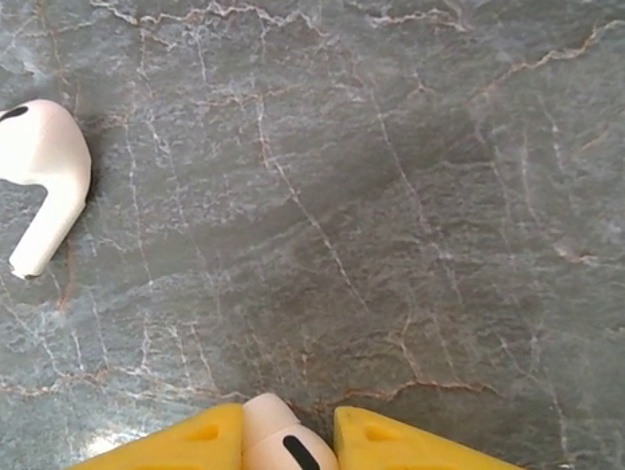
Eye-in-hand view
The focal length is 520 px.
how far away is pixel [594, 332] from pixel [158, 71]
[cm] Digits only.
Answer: 8.7
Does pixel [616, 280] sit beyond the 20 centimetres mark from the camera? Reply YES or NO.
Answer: NO
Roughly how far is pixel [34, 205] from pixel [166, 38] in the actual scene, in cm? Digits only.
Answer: 4.2
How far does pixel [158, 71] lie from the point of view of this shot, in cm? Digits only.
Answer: 9.5
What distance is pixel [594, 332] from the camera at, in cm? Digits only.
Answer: 8.6
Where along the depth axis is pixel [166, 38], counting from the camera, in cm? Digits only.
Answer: 9.4
